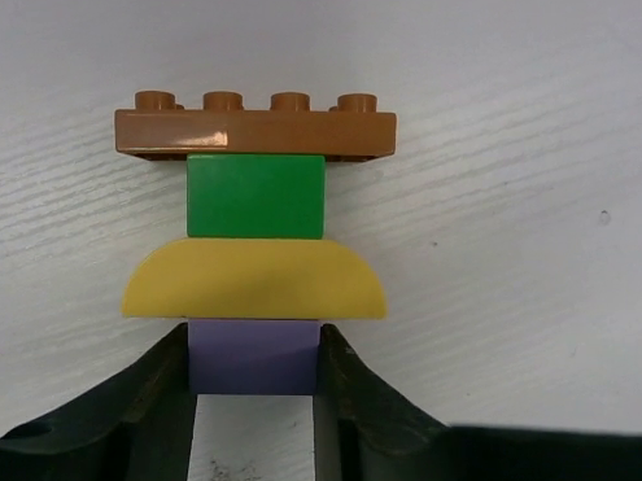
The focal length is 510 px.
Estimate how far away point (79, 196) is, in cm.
14.0
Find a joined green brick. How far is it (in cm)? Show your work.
Location: (244, 196)
Edge pixels: (188, 196), (323, 196)
Apparent size = 323 − 188 = 135 px
Physical size ≈ 3.1 cm
Distance = focal length × physical size / apparent size = 510 × 3.1 / 135 = 11.7 cm
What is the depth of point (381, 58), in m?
0.138
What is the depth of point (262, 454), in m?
0.153
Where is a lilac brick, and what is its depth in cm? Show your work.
Location: (239, 355)
Edge pixels: (252, 393), (254, 320)
Apparent size = √((254 − 252)² + (393 − 320)²) = 73 px
Physical size ≈ 1.8 cm
Distance = focal length × physical size / apparent size = 510 × 1.8 / 73 = 12.6 cm
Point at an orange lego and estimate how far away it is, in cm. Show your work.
Location: (158, 129)
Edge pixels: (116, 124), (394, 126)
Apparent size = √((394 − 116)² + (126 − 124)²) = 278 px
Physical size ≈ 6.3 cm
Distance = focal length × physical size / apparent size = 510 × 6.3 / 278 = 11.6 cm
